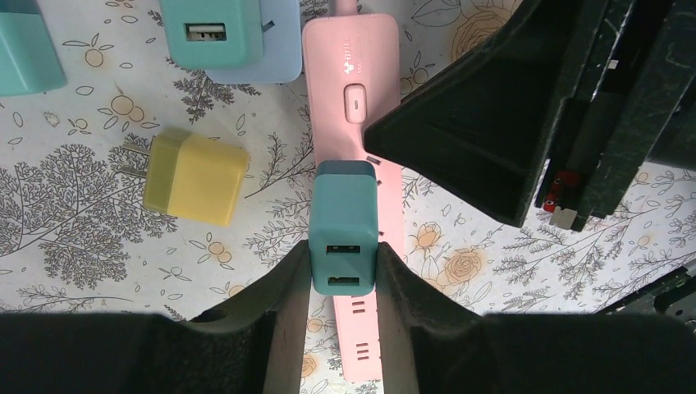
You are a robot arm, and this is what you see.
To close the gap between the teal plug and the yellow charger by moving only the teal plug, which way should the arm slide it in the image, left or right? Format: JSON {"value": "left"}
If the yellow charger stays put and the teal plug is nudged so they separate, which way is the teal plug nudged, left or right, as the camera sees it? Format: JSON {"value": "right"}
